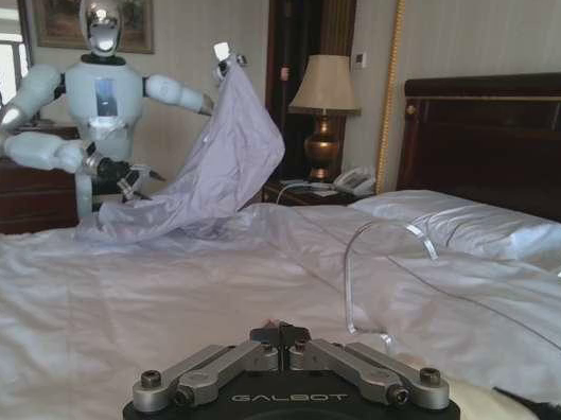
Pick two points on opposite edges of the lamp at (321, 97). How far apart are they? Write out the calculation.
True size: about 60.5 cm
Endpoints: (312, 55), (334, 158)
Apparent size = sqrt((334 - 312)^2 + (158 - 55)^2) = 105 px
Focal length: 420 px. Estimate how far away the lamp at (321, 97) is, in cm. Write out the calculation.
Depth = focal length * true size / apparent size = 420 * 60.5 / 105 = 242.0 cm
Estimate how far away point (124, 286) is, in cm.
106.7
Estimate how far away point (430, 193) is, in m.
1.95
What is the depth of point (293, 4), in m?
3.40
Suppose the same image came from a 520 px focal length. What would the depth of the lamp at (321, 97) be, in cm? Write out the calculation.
Depth = focal length * true size / apparent size = 520 * 60.5 / 105 = 299.6 cm
